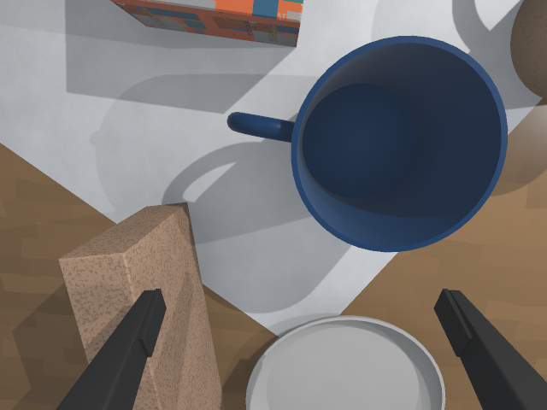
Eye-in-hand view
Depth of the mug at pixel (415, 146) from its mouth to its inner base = 8 cm
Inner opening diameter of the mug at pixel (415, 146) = 9 cm
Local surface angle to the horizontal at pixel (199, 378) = 90°
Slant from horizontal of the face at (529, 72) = 89°
